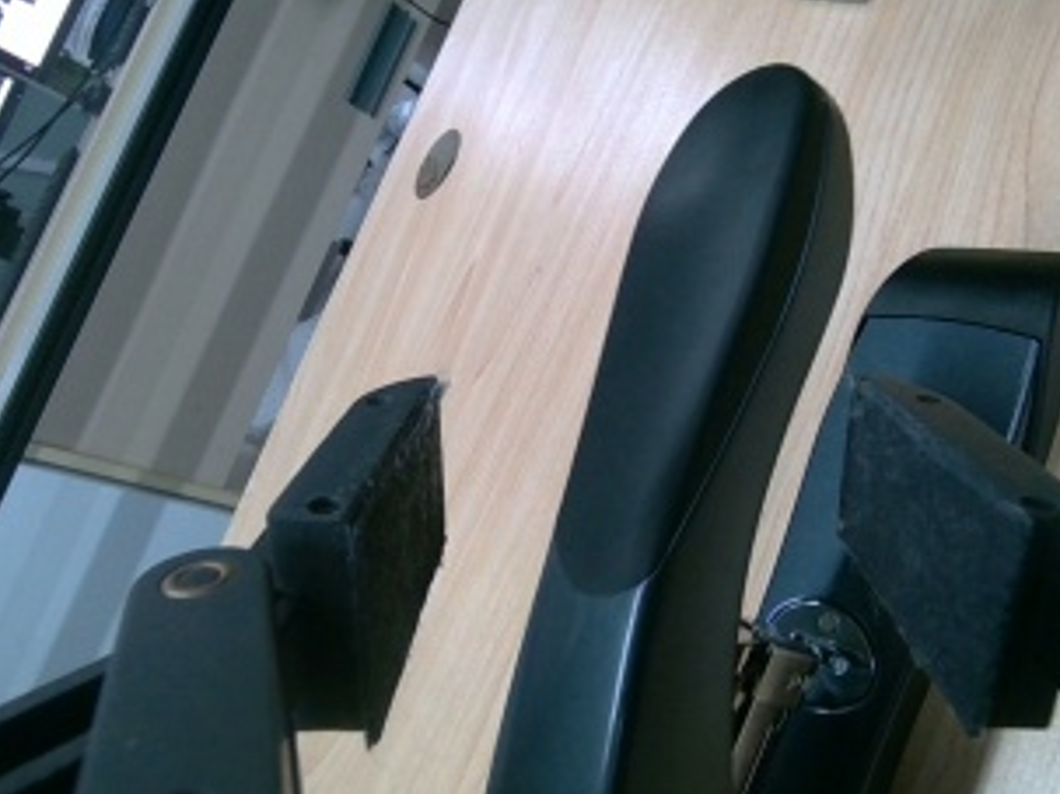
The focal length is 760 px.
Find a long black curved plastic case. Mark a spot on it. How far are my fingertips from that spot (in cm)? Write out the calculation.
Where the fingertips would meet: at (632, 437), depth ~ 11.4 cm
Long black curved plastic case: at (613, 732), depth ~ 11.7 cm
Forward = object depth - fingertip depth = 11.7 - 11.4 = 0.3 cm
Right of the fingertips ~ -0.3 cm
Down from the fingertips ~ 4.6 cm
Total distance = sqrt(forward**2 + right**2 + down**2) = sqrt(0.3**2 + (-0.3)**2 + 4.6**2) = 4.6 cm
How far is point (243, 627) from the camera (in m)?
0.061
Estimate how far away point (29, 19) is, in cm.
147.3
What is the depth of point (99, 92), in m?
1.343
